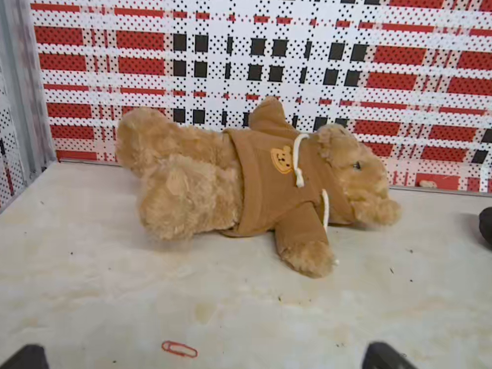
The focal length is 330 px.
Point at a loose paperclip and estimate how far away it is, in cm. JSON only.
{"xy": [179, 349], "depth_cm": 25.4}
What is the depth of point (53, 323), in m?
0.269
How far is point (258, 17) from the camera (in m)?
0.453
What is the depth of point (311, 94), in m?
0.499
